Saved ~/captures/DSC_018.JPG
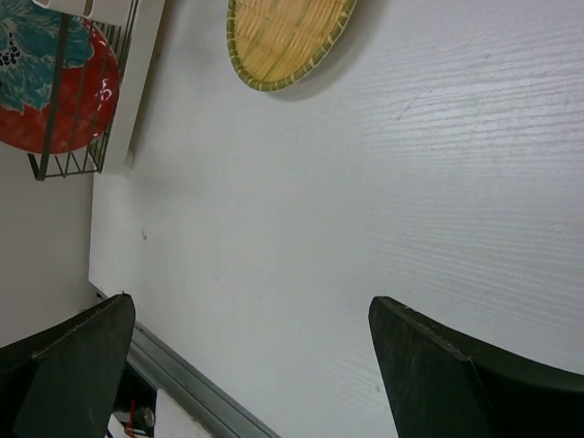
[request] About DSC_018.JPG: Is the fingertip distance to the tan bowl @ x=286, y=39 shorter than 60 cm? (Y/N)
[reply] Y.
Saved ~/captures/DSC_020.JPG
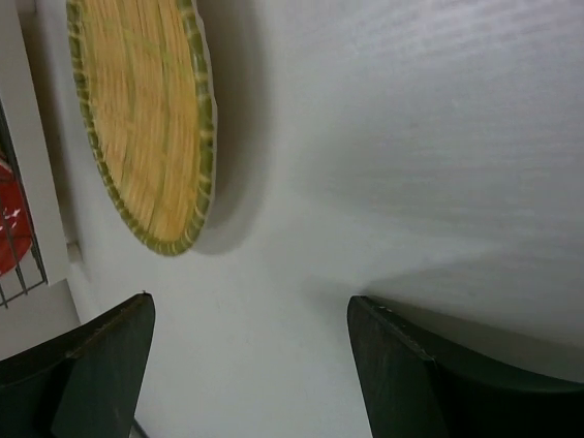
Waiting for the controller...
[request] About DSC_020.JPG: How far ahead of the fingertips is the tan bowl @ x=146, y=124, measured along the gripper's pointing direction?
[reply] Around 12.7 cm.
